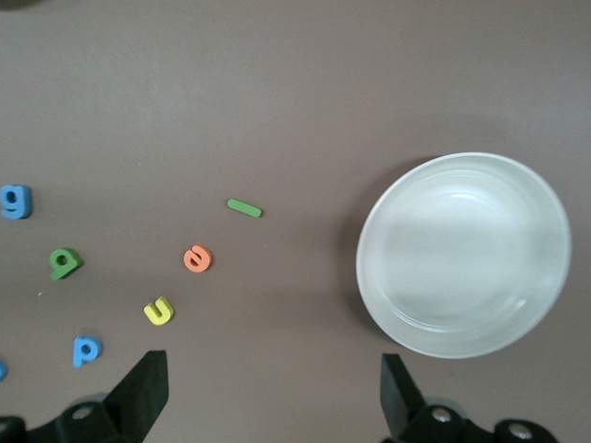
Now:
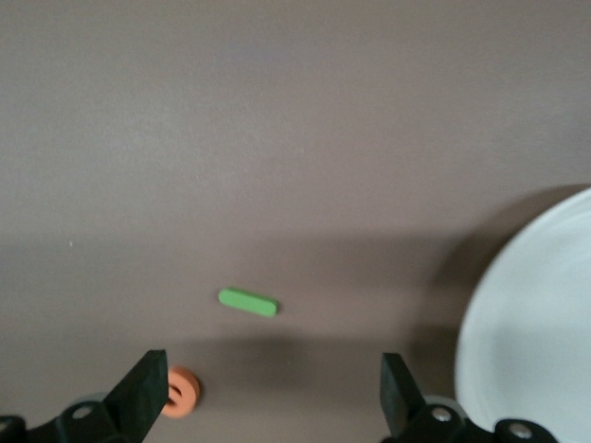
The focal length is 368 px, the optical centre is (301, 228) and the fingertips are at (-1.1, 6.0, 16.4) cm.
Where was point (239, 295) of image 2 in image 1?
[239, 203]
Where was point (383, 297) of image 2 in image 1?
[326, 209]
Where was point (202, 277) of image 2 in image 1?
[218, 191]
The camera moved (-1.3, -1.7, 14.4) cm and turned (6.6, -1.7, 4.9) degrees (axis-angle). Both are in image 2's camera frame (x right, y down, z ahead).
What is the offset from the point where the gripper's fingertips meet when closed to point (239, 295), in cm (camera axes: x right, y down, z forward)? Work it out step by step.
In image 1: (239, 203)
Lens distortion: small
Corrected for the turn = (239, 203) rotated by (-6.6, 1.7, -4.9) degrees = (250, 250)
Shift in y = 250 - 295 = -45 px
Pixels from centre = 250 - 228 = 22 px
Depth = (focal length * move down - pixels from centre * move ahead) / shift = (368 * (-1.7) - 22 * 14.4) / (-45) = (-625.6 - 316.8) / (-45) = -942.4 / (-45) = 20.9 cm
Right of the camera = (x - centre x) * depth / focal length = (239 - 301) * 20.9 / 368 = -3.5 cm
Down from the camera = (y - centre y) * depth / focal length = (295 - 228) * 20.9 / 368 = 3.8 cm
Offset = (right, down, depth) - fingertips = (-3.5, 3.8, 20.9) - (-1.1, 6.0, 16.4) = (-2.4, -2.2, 4.5) cm
Between the fingers? no
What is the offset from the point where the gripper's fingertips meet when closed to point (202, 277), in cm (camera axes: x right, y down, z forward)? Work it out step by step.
In image 1: (218, 191)
Lens distortion: small
Corrected for the turn = (218, 191) rotated by (-6.6, 1.7, -4.9) degrees = (229, 240)
Shift in y = 240 - 277 = -37 px
Pixels from centre = 240 - 228 = 12 px
Depth = (focal length * move down - pixels from centre * move ahead) / shift = (368 * (-1.7) - 12 * 14.4) / (-37) = (-625.6 - 172.8) / (-37) = -798.4 / (-37) = 21.6 cm
Right of the camera = (x - centre x) * depth / focal length = (202 - 301) * 21.6 / 368 = -5.8 cm
Down from the camera = (y - centre y) * depth / focal length = (277 - 228) * 21.6 / 368 = 2.9 cm
Offset = (right, down, depth) - fingertips = (-5.8, 2.9, 21.6) - (-1.1, 6.0, 16.4) = (-4.7, -3.1, 5.2) cm
Between the fingers? no
